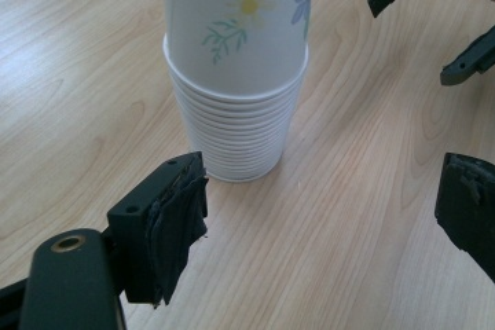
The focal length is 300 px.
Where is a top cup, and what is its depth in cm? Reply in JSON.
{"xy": [237, 44], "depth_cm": 11.6}
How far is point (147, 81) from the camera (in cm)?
24.8
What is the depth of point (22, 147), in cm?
20.6
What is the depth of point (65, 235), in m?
0.064
